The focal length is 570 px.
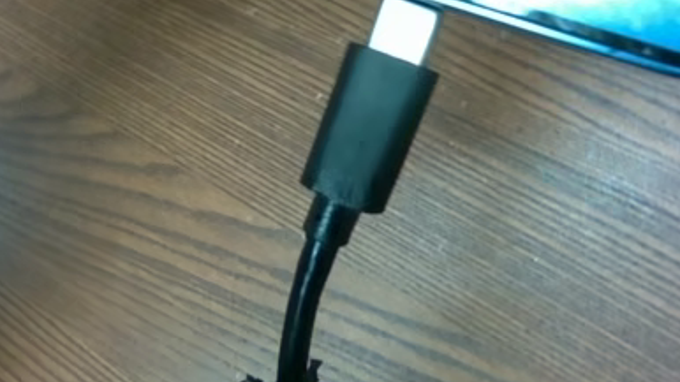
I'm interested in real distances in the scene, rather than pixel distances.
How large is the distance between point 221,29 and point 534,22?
276mm

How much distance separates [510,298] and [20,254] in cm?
28.8

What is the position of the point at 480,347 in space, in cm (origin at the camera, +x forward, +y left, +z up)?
(27.1, -6.5, -7.4)

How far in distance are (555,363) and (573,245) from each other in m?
0.054

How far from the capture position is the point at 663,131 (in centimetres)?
25.9

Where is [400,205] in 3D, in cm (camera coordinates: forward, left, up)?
(28.5, -2.9, -0.7)

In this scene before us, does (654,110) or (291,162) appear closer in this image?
(654,110)

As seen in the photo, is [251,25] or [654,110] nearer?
[654,110]

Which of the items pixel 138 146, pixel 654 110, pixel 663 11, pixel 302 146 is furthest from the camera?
pixel 138 146

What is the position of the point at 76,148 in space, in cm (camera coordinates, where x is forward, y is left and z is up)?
(33.7, 16.0, 2.6)

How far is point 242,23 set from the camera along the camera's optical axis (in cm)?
31.5

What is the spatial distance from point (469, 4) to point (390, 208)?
0.723ft

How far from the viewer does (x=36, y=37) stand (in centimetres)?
35.0

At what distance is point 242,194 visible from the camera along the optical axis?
307 millimetres

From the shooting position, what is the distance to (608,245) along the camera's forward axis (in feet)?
0.858

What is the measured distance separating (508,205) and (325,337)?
0.111m

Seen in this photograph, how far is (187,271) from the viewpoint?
0.312m

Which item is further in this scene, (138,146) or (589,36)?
(138,146)

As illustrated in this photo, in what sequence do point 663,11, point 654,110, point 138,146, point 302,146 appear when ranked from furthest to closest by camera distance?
1. point 138,146
2. point 302,146
3. point 654,110
4. point 663,11

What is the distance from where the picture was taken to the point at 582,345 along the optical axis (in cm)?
26.1

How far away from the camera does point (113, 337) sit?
0.322m

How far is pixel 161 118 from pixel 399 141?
269 millimetres

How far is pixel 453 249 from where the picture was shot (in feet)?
0.910
